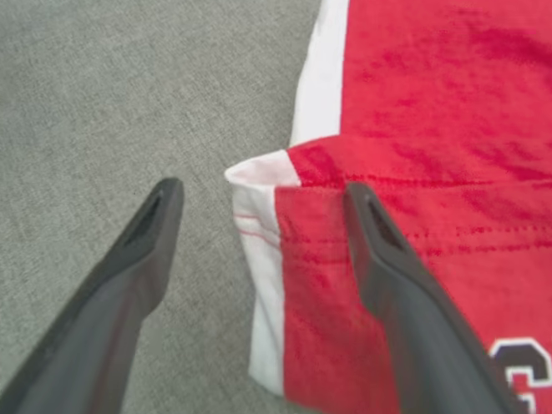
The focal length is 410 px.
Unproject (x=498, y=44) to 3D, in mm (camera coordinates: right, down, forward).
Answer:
(67, -49, 120)

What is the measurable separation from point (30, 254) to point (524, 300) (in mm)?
156

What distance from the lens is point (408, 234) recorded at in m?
0.109

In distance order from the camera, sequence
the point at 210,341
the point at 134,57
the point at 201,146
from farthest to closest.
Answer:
the point at 134,57 → the point at 201,146 → the point at 210,341

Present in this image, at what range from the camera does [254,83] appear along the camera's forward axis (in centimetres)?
18.1

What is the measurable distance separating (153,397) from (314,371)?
50 millimetres

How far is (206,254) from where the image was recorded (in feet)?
0.478

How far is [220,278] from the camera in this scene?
0.142 metres

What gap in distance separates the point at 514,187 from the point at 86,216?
140mm

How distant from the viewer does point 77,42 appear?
189 millimetres

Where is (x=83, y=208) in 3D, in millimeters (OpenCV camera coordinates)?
(-73, 0, 152)

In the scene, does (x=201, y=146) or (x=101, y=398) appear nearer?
(x=101, y=398)

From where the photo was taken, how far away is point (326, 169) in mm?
116

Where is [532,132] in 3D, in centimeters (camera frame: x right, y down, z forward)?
(7.3, -2.1, 11.6)

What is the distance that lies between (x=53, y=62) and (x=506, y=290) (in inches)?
7.92

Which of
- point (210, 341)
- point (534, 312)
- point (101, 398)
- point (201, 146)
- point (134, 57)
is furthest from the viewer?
point (134, 57)

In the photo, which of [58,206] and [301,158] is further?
[58,206]

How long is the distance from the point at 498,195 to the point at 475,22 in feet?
0.180

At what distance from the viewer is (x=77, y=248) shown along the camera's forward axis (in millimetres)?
146

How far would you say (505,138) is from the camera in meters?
0.115

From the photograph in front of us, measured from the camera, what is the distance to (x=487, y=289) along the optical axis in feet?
0.350

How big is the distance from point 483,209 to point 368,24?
0.066 meters

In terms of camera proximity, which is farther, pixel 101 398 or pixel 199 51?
pixel 199 51
